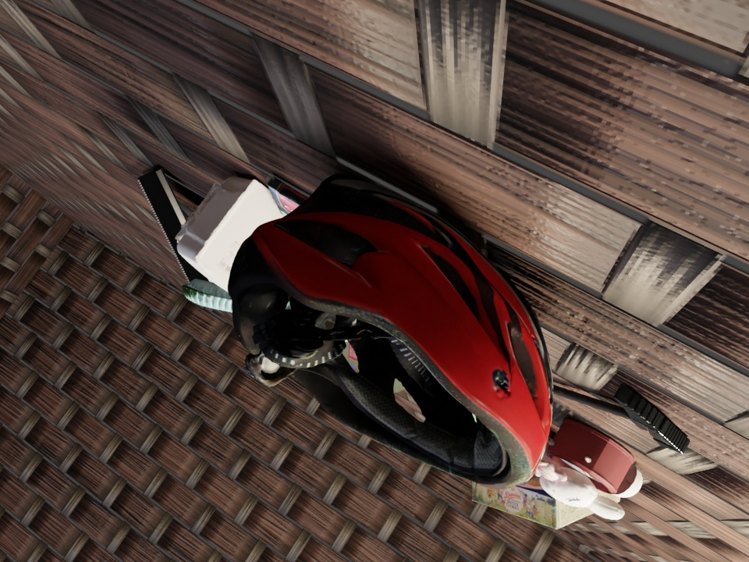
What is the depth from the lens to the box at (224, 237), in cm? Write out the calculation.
Edge pixels: (261, 182), (195, 269)
Real span across the line of sight ~ 11.8 cm
Span in pixels = sqrt((261 - 195)**2 + (269 - 182)**2) = 109 px
Focal length ~ 720 px
Distance from the camera = focal length * real span / span in pixels = 720 * 11.8 / 109 = 77.9 cm
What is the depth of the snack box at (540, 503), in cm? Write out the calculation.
Edge pixels: (472, 483), (581, 519)
Real span across the line of sight ~ 15.7 cm
Span in pixels = sqrt((581 - 472)**2 + (519 - 483)**2) = 115 px
Distance from the camera = focal length * real span / span in pixels = 720 * 15.7 / 115 = 98.3 cm
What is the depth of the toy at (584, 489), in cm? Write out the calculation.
Edge pixels: (536, 470), (624, 514)
Real span across the line of sight ~ 11.6 cm
Span in pixels = sqrt((624 - 536)**2 + (514 - 470)**2) = 98 px
Distance from the camera = focal length * real span / span in pixels = 720 * 11.6 / 98 = 85.2 cm
